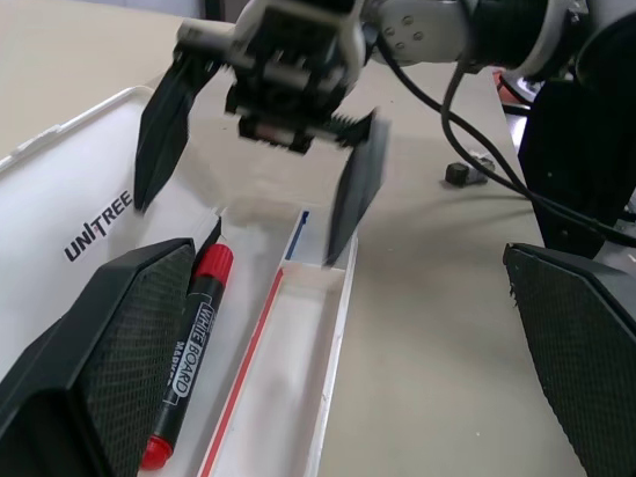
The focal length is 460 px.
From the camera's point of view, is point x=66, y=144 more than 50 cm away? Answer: no
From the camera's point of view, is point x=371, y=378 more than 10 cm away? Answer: yes
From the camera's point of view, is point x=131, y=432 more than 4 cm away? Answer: yes
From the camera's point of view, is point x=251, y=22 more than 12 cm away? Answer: yes
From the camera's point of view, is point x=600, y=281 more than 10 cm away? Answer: no
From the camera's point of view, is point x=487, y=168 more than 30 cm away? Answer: yes
